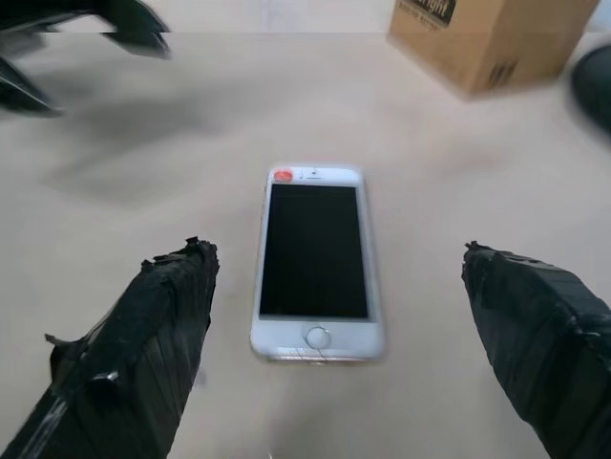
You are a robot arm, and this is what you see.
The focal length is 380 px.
Input: In this picture, how far from the camera is the white smartphone? Tell me briefly.
Output: It's about 169 millimetres away.
Input: Hey, how wide's the white smartphone? Tell me briefly.
Output: About 55 millimetres.
